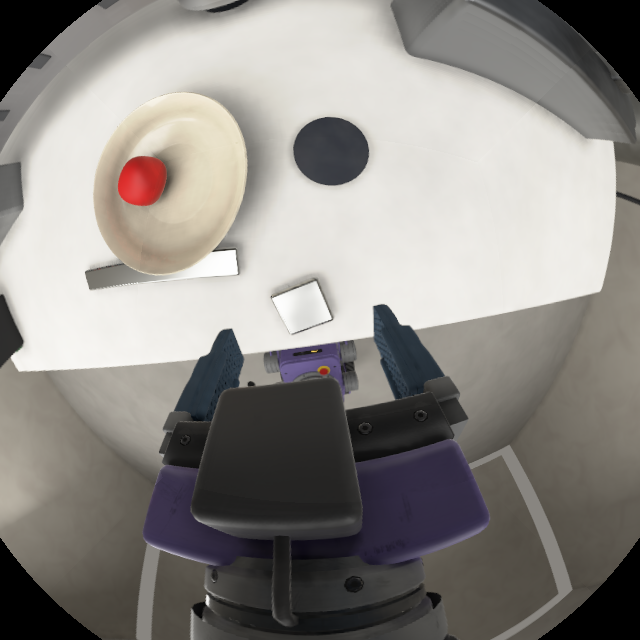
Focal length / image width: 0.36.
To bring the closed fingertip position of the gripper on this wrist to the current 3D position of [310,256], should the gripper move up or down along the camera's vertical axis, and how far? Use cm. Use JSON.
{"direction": "up", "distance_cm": 7.3}

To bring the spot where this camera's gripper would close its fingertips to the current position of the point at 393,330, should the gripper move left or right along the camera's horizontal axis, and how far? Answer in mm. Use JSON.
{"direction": "right", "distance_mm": 50}

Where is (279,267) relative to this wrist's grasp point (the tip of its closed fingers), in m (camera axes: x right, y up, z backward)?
(-0.031, 0.063, -0.074)

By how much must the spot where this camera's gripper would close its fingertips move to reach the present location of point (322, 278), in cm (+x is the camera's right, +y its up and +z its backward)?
(1.3, 5.3, -8.3)

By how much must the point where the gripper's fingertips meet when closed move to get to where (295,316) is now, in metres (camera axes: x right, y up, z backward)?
(-0.016, 0.013, -0.093)

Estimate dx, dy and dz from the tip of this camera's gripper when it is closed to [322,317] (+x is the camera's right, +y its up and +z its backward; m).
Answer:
(0.013, 0.012, -0.096)

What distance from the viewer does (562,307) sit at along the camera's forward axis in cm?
131.6

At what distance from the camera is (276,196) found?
0.196m

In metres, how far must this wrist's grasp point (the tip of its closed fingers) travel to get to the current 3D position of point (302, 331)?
0.106

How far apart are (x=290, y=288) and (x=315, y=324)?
0.050 meters

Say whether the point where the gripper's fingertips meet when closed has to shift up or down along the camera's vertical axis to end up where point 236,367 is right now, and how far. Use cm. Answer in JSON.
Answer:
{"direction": "down", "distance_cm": 2.2}

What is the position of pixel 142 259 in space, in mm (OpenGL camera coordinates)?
(-176, 60, -179)

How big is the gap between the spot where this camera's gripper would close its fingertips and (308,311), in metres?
0.093

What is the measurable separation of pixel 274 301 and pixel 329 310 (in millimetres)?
59

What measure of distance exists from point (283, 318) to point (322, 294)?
0.050 metres

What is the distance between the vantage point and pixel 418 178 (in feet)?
0.627

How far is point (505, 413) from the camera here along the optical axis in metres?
2.026

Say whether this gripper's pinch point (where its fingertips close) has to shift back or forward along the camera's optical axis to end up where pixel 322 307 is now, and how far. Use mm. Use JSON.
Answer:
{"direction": "forward", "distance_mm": 90}

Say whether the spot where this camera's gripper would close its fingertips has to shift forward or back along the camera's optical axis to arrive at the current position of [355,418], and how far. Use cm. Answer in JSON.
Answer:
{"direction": "back", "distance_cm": 9.0}

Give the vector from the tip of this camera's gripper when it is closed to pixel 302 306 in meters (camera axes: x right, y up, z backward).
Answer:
(-0.008, 0.024, -0.088)
